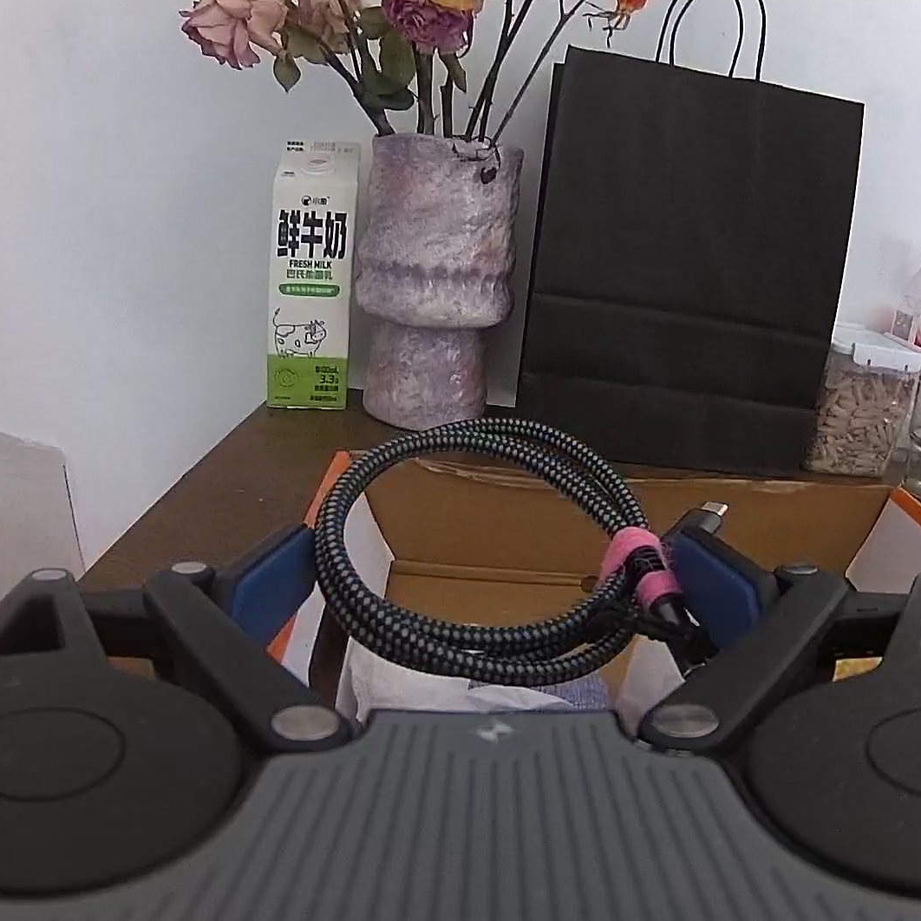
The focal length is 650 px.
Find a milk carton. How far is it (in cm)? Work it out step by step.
Pixel: (311, 278)
Opposite edges: (303, 409), (318, 142)
Apparent size = √((318 - 303)² + (409 - 142)²) = 267 px
Actual size ≈ 23.4 cm
Distance from the camera = focal length × actual size / apparent size = 650 × 23.4 / 267 = 57.0 cm
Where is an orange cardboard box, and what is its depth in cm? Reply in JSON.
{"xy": [792, 525], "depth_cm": 34.6}
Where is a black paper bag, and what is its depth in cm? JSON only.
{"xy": [685, 262], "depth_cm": 49.2}
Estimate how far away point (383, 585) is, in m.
0.32
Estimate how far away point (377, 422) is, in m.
0.55
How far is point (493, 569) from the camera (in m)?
0.35
